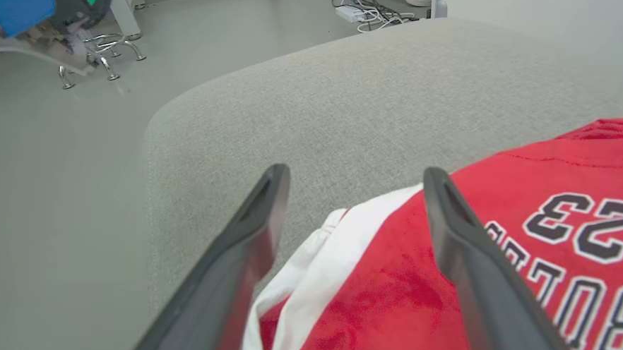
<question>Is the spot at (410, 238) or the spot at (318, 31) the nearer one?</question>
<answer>The spot at (410, 238)</answer>
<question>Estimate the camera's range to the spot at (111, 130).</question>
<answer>47.5 inches</answer>
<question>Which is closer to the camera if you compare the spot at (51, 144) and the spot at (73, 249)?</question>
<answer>The spot at (73, 249)</answer>
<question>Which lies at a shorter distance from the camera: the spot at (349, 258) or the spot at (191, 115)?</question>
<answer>The spot at (349, 258)</answer>
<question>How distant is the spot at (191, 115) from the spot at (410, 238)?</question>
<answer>12.3 inches</answer>
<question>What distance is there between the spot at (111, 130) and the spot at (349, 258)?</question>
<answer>49.5 inches</answer>
